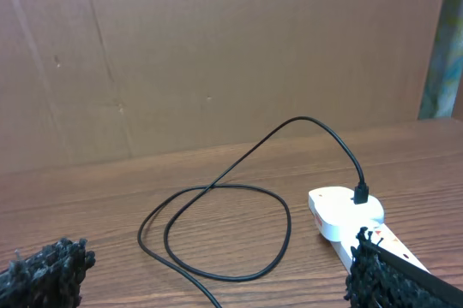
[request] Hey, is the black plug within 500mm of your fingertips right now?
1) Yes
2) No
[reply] 1) Yes
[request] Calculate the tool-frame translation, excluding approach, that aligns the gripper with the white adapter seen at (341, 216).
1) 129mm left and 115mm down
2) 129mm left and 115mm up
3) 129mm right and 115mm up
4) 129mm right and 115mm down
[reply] 4) 129mm right and 115mm down
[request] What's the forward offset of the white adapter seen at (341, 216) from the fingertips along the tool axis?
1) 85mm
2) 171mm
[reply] 2) 171mm
